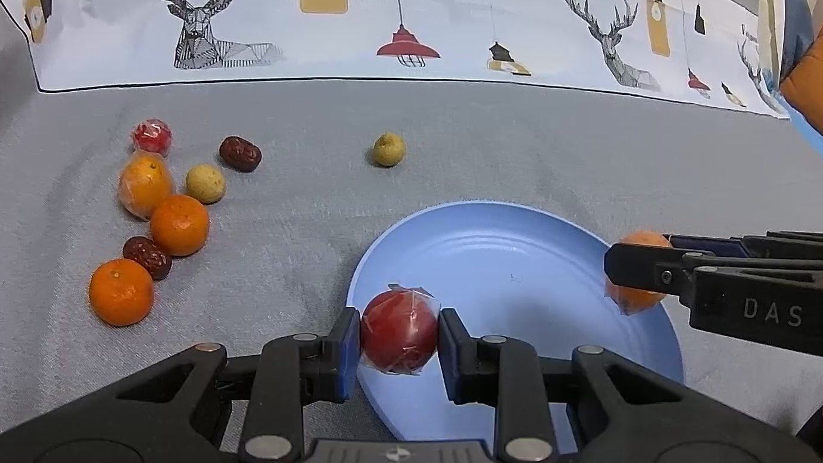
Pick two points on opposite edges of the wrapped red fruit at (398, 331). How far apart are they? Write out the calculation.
Physical size ≈ 2.9 cm
Edge pixels: (396, 374), (402, 287)
Apparent size = √((402 − 396)² + (374 − 287)²) = 87 px
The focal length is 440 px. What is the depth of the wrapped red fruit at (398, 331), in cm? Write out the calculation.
Distance from the camera = focal length × physical size ÷ apparent size = 440 × 2.9 ÷ 87 = 14.7 cm
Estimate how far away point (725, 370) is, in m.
0.24
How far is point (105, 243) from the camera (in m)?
0.23
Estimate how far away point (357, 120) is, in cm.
39.5
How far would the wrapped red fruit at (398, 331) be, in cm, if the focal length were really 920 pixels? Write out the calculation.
Distance from the camera = focal length × physical size ÷ apparent size = 920 × 2.9 ÷ 87 = 30.7 cm
